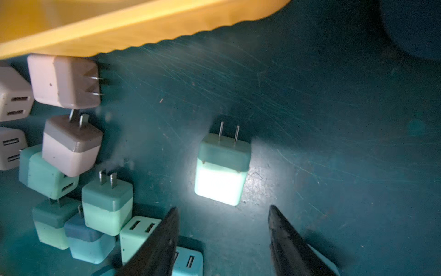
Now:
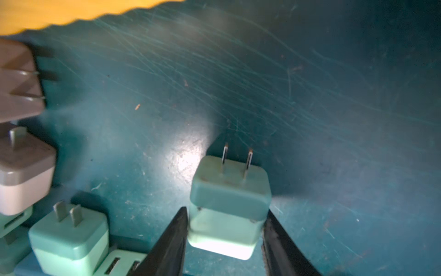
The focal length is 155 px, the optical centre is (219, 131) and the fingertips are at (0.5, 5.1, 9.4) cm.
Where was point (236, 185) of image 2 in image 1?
[228, 146]
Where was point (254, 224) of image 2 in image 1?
[239, 175]
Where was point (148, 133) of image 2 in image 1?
[167, 118]
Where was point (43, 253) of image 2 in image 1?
[89, 207]
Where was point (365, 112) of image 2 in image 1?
[309, 99]
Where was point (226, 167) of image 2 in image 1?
[222, 138]
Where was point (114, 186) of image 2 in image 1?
[140, 160]
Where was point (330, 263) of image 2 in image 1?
[303, 222]
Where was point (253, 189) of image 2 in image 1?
[239, 149]
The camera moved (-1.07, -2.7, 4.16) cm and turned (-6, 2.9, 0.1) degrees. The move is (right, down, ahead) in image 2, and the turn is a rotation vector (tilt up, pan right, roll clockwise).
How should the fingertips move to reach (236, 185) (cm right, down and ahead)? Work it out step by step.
In image 1: (228, 146)
Lens distortion: small
Corrected for the turn = (228, 146) rotated by (6, -2.9, -0.1) degrees = (220, 130)
Disparity in y = 130 - 185 = -55 px
Pixels from centre = 130 - 131 = -1 px
Depth = (focal length * move down - pixels from centre * move ahead) / disparity = (155 * (-2.7) - (-1) * 4.16) / (-55) = (-418.5 - (-4.16)) / (-55) = -414.34 / (-55) = 7.5 cm
Right of the camera ≈ 0.8 cm
Down from the camera ≈ 2.4 cm
Offset = (right, down, depth) - fingertips = (0.8, 2.4, 7.5) - (0.5, 5.1, 9.4) = (0.3, -2.7, -1.9) cm
Between the fingers? no
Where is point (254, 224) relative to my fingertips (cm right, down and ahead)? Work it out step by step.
In image 1: (239, 175)
Lens distortion: small
Corrected for the turn = (239, 175) rotated by (6, -2.9, -0.1) degrees = (231, 158)
Disparity in y = 158 - 224 = -66 px
Pixels from centre = 158 - 131 = 27 px
Depth = (focal length * move down - pixels from centre * move ahead) / disparity = (155 * (-2.7) - 27 * 4.16) / (-66) = (-418.5 - 112.32) / (-66) = -530.82 / (-66) = 8.0 cm
Right of the camera ≈ 1.8 cm
Down from the camera ≈ 4.5 cm
Offset = (right, down, depth) - fingertips = (1.8, 4.5, 8.0) - (0.5, 5.1, 9.4) = (1.3, -0.6, -1.4) cm
Between the fingers? maybe
